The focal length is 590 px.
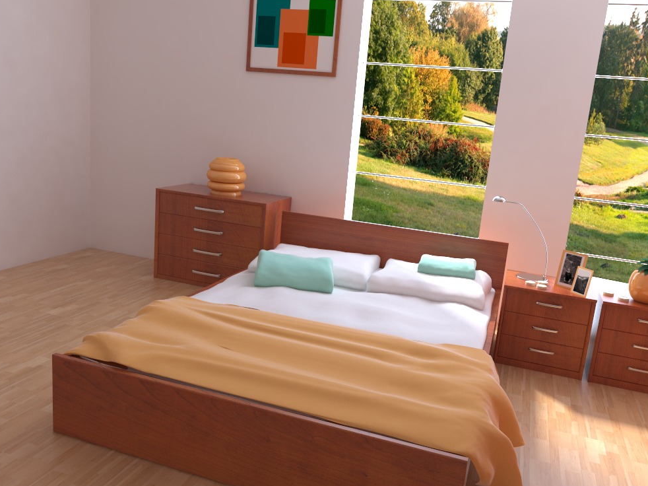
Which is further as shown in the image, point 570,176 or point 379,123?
point 379,123

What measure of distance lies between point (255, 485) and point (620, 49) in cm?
481

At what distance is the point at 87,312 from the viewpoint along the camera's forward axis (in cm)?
330

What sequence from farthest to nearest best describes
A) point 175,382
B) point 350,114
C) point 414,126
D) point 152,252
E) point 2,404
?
point 414,126
point 152,252
point 350,114
point 2,404
point 175,382

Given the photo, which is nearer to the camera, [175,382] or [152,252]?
[175,382]

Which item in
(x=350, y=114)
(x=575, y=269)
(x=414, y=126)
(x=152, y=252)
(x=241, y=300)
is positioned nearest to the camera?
(x=241, y=300)

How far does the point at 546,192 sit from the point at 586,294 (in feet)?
2.78

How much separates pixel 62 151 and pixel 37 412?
2561mm

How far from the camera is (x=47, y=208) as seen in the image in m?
4.22

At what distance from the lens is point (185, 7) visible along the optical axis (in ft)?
13.3

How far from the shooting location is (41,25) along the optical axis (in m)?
3.93

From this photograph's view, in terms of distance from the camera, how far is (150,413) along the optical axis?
1942 mm

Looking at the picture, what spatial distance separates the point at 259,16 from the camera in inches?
153

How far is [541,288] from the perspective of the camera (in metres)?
2.95

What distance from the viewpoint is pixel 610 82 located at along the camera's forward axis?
5.05 meters

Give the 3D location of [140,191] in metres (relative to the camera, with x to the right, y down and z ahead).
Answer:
(-1.39, -0.39, 4.45)

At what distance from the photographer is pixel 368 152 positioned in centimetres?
584

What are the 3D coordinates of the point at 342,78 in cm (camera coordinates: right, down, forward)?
(12, -106, 379)

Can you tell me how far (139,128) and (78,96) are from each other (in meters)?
0.50

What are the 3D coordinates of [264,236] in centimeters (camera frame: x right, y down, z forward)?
(-37, -4, 372)

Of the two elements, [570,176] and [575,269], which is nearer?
[575,269]

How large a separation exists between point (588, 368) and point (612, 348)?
167 mm

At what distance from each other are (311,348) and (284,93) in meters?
2.27
